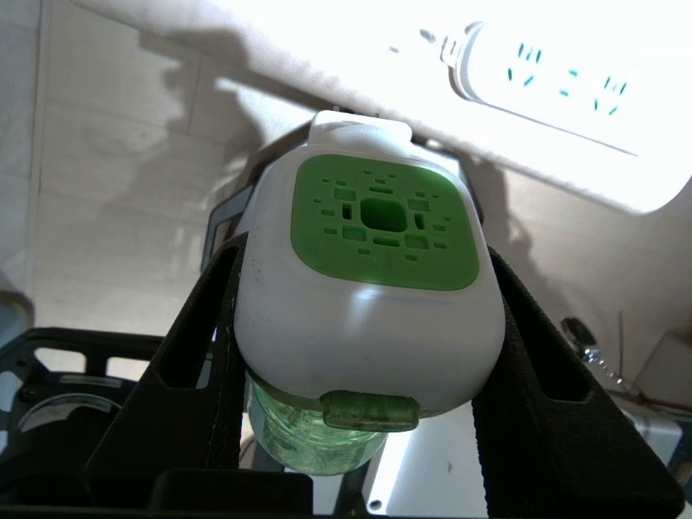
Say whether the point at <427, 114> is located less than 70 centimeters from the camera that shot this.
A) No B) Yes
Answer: B) Yes
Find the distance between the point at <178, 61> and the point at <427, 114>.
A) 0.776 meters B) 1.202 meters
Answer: A) 0.776 meters
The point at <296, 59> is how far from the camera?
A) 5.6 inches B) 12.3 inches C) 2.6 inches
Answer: B) 12.3 inches
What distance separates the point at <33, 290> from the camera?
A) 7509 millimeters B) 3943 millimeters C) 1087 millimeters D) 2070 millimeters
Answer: C) 1087 millimeters
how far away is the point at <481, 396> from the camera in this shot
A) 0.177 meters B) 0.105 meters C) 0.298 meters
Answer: B) 0.105 meters
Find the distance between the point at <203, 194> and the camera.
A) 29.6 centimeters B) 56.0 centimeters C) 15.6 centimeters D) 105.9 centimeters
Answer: D) 105.9 centimeters
